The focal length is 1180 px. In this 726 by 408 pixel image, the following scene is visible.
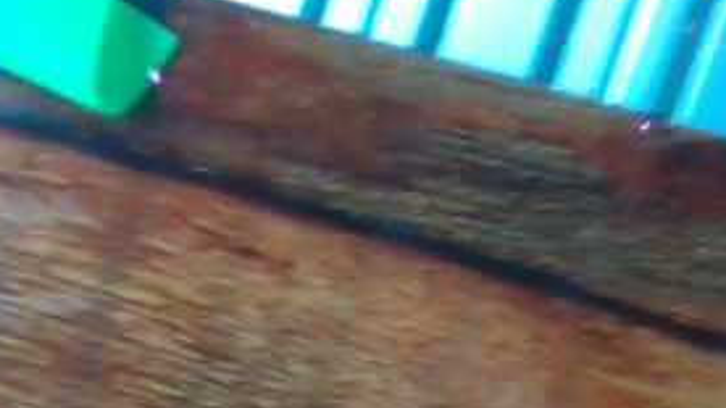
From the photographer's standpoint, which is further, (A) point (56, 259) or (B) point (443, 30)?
(A) point (56, 259)

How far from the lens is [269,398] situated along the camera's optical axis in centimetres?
40.0

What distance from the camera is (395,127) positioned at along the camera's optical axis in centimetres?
39.1

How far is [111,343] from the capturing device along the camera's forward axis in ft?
1.351

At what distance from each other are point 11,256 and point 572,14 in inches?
8.14

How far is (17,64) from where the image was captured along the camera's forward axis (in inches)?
15.82

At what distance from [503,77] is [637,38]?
0.144 feet

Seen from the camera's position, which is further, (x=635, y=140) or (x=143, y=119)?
(x=143, y=119)

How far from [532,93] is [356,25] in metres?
0.062

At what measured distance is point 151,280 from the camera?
409 mm

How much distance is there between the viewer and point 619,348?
375mm

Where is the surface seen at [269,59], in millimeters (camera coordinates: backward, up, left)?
(-400, 47, 31)

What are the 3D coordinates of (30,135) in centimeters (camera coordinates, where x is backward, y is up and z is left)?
(-41.8, 2.3, 11.3)

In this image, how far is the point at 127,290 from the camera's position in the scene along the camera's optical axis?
41.1 cm

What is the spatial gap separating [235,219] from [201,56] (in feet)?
0.181

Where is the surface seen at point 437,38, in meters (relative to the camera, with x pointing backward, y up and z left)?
(-0.389, 0.054, -0.024)

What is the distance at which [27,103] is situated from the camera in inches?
16.46

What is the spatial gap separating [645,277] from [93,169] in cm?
18.9

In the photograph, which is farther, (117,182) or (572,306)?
(117,182)

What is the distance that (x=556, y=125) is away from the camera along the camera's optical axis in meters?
0.379

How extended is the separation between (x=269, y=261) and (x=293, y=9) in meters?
0.084
